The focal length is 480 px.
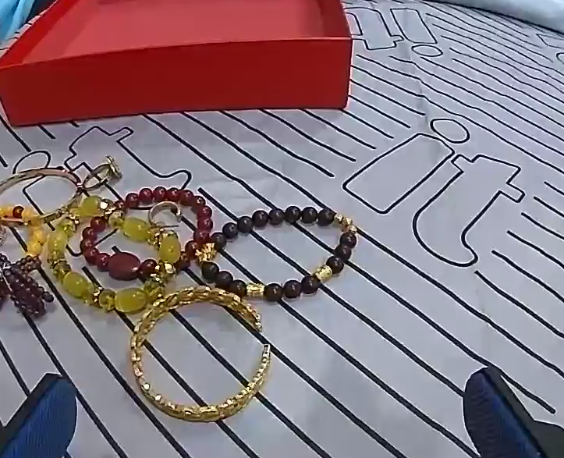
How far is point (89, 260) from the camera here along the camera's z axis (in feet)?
0.726

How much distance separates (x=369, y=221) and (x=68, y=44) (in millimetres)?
325

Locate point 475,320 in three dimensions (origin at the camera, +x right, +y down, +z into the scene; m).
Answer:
(0.085, 0.039, 0.197)

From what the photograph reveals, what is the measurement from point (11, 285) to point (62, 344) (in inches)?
1.49

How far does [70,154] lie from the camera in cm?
27.9

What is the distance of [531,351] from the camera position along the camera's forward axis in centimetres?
18.5

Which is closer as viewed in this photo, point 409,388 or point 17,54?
point 409,388

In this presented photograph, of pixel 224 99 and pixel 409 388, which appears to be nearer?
pixel 409 388

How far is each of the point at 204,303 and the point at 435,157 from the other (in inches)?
6.22

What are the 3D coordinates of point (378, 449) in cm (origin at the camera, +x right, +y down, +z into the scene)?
(3.6, 8.0, 16.1)

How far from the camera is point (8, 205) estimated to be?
246 millimetres

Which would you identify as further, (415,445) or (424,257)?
(424,257)

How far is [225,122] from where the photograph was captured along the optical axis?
0.969 feet

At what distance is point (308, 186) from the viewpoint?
25.4cm

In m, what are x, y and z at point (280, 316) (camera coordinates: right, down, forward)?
(-0.001, 0.037, 0.202)

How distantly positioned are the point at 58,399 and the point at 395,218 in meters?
0.183

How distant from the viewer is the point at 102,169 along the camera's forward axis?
0.873ft

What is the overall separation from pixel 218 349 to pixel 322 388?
0.045 meters

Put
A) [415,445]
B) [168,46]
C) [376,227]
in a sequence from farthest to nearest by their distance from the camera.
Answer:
[168,46] > [376,227] > [415,445]

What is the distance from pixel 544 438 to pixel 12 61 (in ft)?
1.209

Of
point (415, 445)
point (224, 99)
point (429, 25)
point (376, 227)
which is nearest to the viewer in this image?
point (415, 445)

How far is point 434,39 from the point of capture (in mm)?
387

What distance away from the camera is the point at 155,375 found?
0.599 ft
